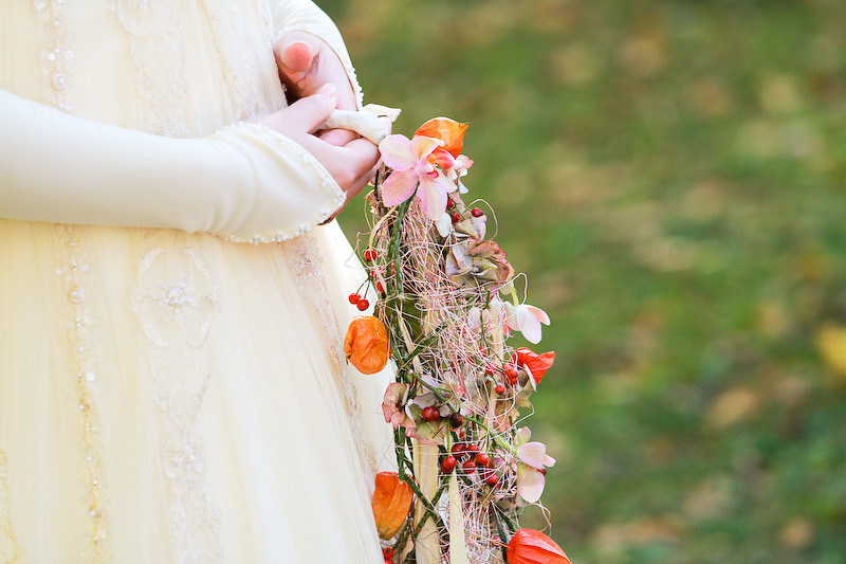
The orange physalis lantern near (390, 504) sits 43 inches from the camera.
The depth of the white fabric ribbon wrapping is 43 inches.
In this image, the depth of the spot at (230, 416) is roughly 40 inches.
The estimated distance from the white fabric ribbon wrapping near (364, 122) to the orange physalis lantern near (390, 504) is 11 inches.
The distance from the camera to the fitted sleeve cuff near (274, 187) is 40 inches.
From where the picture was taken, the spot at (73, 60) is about 40 inches away.
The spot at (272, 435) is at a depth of 41 inches.
